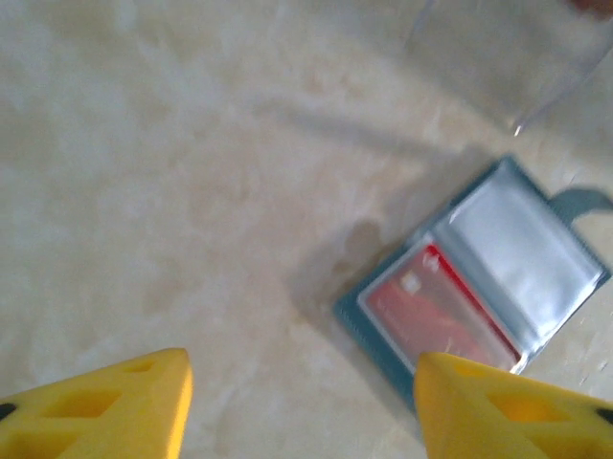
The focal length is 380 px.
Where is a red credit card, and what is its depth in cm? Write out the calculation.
Location: (424, 310)
Endpoints: (400, 357), (476, 298)
Apparent size = sqrt((476 - 400)**2 + (357 - 298)**2) = 96 px
True size ~ 5.7 cm
Distance from the camera = focal length * true size / apparent size = 380 * 5.7 / 96 = 22.6 cm
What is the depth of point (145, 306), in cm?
19.7
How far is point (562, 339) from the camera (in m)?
0.23
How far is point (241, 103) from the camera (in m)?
0.23
